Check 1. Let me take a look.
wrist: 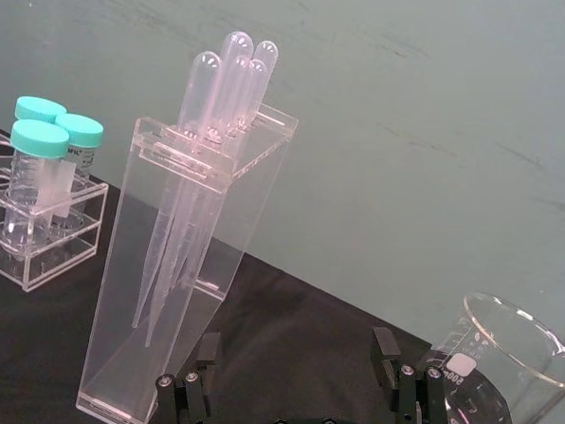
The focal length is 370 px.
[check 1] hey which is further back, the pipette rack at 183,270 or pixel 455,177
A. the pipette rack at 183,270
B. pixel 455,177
B
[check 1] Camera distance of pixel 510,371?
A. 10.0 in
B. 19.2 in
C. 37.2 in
A
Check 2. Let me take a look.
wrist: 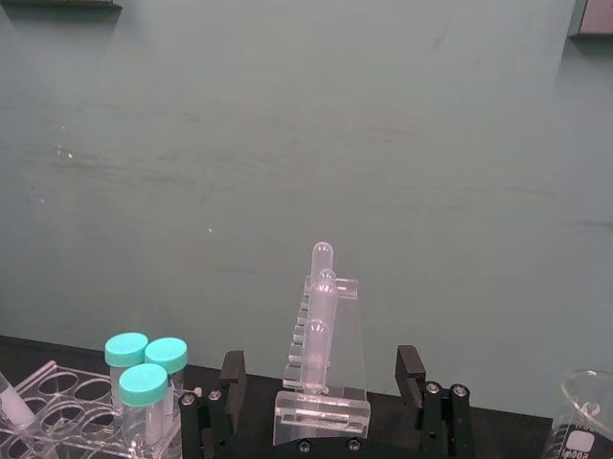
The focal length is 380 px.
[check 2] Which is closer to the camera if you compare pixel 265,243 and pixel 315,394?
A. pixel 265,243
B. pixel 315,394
B
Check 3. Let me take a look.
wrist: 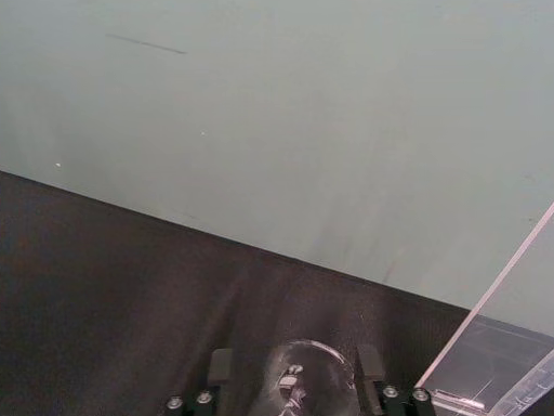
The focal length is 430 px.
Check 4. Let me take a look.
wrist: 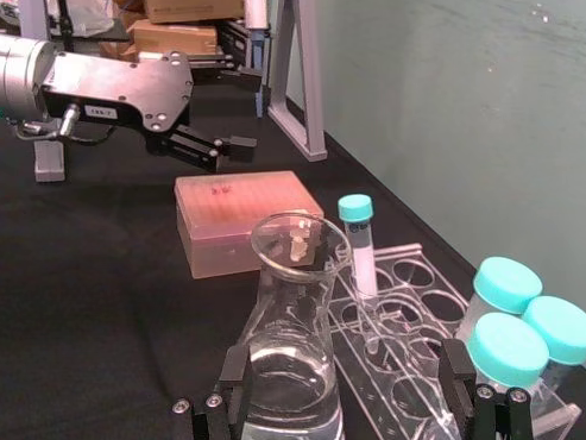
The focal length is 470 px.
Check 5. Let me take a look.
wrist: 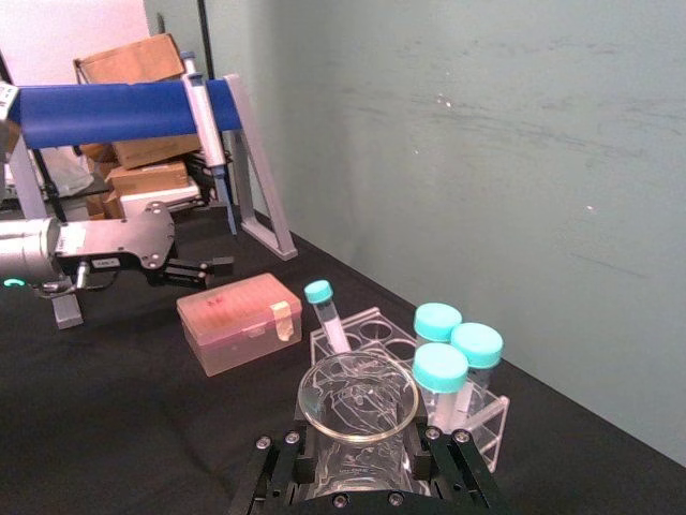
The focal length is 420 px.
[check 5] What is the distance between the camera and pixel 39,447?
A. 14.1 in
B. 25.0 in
A
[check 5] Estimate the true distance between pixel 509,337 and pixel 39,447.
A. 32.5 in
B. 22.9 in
A
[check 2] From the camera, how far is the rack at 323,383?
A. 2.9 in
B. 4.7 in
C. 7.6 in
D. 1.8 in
C
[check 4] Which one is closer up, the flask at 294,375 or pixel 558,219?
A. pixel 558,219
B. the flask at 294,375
B
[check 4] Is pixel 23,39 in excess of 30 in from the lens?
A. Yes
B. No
B
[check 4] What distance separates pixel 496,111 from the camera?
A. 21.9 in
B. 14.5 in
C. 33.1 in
C
